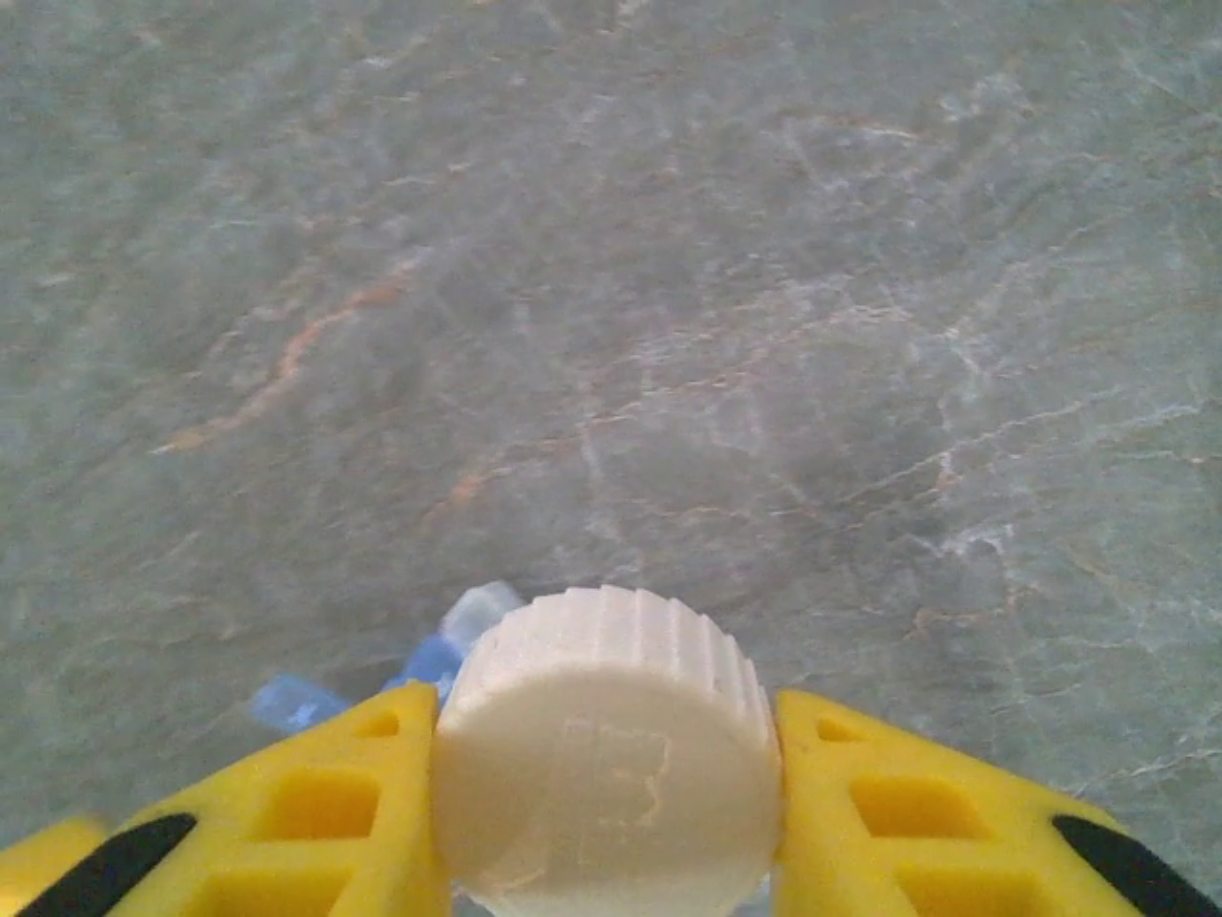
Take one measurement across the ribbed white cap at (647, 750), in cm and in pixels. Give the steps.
Physical size ≈ 3.6 cm
Opposite edges: (438, 750), (778, 750)
Size in the image = 778 − 438 = 340 px
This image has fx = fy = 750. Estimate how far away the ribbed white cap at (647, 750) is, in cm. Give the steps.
Depth = focal length × physical size / size in the image = 750 × 3.6 / 340 = 7.9 cm
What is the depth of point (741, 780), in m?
0.079
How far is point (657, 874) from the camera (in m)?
0.081
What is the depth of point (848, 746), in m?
0.076
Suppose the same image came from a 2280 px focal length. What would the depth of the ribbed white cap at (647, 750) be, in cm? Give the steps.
Depth = focal length × physical size / size in the image = 2280 × 3.6 / 340 = 24.1 cm
